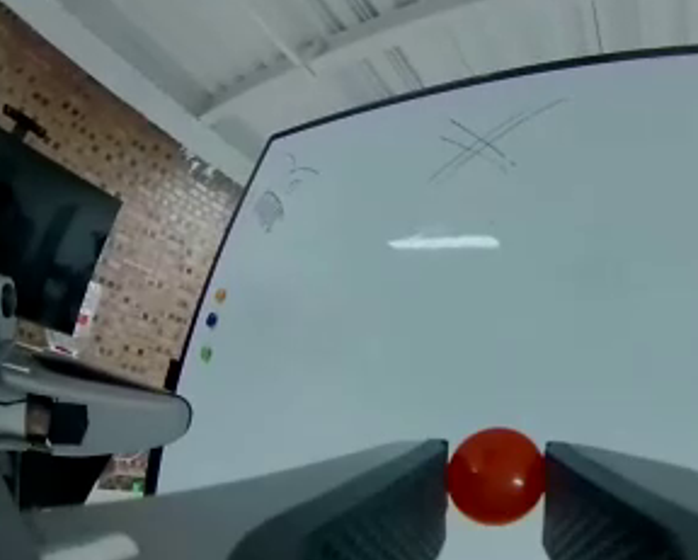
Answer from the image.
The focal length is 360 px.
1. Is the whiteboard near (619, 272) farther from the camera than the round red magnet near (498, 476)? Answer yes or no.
Yes
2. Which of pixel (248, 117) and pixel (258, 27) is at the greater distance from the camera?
I'd go with pixel (248, 117).
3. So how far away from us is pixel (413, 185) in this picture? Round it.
0.5 metres from the camera.
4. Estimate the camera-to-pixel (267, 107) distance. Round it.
2.3 metres, roughly.
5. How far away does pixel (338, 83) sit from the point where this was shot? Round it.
Somewhere near 2.0 metres.
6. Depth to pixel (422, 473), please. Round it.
Maybe 0.1 metres.
